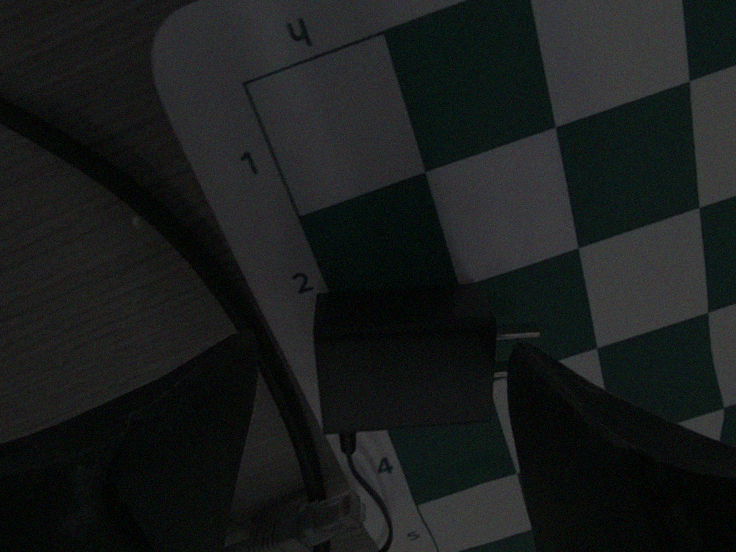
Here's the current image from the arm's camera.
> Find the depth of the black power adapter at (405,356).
14.9 cm or so.
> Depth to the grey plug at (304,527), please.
Depth: 18.7 cm.
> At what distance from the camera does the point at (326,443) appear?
Looks like 19.0 cm.
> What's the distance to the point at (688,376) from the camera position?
18.5 cm from the camera.
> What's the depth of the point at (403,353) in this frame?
Around 14.8 cm.
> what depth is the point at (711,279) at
Roughly 17.1 cm from the viewpoint.
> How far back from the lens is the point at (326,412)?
About 15.5 cm from the camera.
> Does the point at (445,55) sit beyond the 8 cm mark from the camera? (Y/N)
Y
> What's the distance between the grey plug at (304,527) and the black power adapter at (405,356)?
That's roughly 8.0 cm.
